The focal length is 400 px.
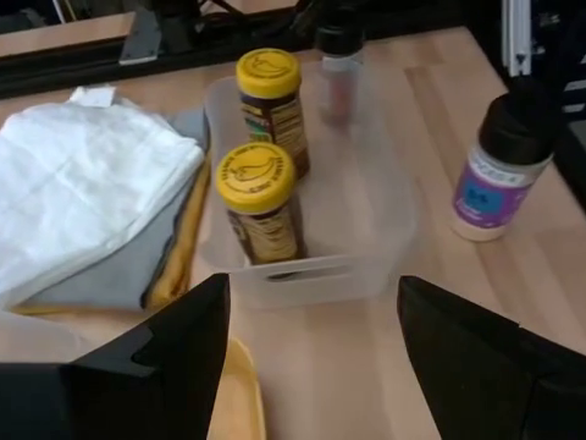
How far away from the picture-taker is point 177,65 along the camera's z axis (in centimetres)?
49.3

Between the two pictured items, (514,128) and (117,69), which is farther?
(117,69)

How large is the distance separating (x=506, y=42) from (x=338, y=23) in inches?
8.65

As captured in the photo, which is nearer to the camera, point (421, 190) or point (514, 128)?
point (514, 128)

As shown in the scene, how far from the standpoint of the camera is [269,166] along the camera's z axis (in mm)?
239

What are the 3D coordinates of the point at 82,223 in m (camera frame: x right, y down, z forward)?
(-0.197, 0.003, 0.357)

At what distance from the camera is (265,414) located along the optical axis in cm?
26.4

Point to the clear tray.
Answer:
(364, 264)

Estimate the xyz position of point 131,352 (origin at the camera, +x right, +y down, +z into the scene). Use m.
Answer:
(-0.026, 0.021, 0.061)

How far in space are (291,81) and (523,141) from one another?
0.516 feet

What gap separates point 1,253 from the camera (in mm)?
343

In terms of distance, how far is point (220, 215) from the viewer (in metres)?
0.362

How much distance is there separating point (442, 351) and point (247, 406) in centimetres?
21.5

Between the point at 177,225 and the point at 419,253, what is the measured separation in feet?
0.678

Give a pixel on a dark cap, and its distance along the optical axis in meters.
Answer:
(340, 37), 0.339 meters

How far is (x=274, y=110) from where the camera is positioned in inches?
11.87

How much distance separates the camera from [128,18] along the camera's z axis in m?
0.581

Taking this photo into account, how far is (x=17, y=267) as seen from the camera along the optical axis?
1.091 ft

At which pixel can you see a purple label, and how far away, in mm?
[487,202], 287 mm

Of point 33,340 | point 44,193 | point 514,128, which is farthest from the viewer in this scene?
point 44,193
